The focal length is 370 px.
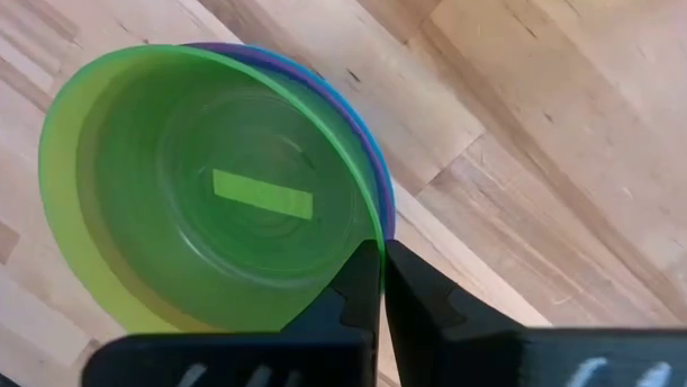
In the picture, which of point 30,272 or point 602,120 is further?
point 30,272

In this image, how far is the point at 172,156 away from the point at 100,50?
0.264 feet

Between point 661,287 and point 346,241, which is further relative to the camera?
point 661,287

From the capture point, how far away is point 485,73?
0.148m

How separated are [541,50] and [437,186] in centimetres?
6.9

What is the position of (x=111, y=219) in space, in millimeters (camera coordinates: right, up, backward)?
(-86, -10, -136)

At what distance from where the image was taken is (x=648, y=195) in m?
0.155

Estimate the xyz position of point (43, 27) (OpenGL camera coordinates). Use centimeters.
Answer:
(-14.3, 7.9, -17.4)

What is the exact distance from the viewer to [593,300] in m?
0.177

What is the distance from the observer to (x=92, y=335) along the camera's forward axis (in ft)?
0.819

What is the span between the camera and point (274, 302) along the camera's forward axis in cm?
14.5

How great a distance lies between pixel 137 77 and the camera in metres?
0.115

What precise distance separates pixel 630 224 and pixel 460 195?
0.251ft

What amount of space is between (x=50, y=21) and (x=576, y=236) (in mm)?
266

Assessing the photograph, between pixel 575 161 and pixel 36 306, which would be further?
pixel 36 306

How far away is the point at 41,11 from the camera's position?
17.2 cm

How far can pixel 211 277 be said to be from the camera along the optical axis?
14.8cm
